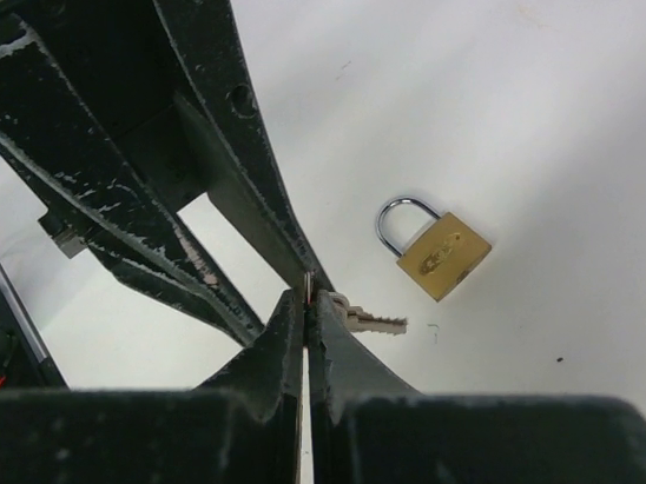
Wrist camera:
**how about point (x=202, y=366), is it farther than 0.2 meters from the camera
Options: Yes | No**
Yes

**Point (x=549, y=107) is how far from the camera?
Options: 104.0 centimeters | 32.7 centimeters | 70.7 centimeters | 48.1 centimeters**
48.1 centimeters

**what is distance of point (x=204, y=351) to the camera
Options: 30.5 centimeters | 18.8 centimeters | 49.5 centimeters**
49.5 centimeters

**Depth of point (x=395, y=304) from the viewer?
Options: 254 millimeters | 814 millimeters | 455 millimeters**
455 millimeters

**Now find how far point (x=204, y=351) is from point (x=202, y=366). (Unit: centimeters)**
1.5 centimeters

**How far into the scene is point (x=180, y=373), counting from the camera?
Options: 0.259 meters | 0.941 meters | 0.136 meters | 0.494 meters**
0.494 meters

